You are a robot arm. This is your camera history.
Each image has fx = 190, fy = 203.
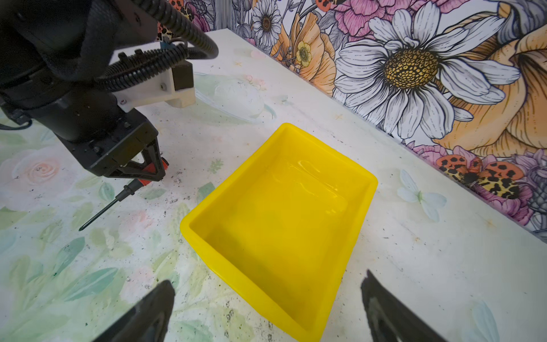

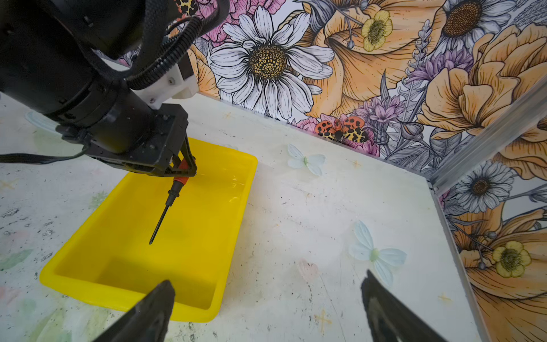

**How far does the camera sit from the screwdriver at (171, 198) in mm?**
257 millimeters

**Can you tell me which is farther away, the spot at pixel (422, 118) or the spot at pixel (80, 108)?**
The spot at pixel (422, 118)

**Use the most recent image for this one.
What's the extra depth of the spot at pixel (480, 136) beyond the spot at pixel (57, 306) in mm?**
225 millimeters

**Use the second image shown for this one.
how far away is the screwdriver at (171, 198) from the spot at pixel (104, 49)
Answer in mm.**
171 millimeters

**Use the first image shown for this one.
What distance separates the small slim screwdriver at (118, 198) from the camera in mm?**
253 millimeters

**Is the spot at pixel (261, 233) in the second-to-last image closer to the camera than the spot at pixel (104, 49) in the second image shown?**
No

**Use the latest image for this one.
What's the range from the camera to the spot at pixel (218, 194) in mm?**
365 millimeters

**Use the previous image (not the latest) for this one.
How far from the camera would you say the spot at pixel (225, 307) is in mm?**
237 millimeters

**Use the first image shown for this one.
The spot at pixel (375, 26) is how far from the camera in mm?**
427 millimeters

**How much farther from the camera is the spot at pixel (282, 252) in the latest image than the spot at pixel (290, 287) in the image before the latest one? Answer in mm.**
61 millimeters

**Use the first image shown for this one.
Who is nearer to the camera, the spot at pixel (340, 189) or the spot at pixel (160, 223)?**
The spot at pixel (160, 223)

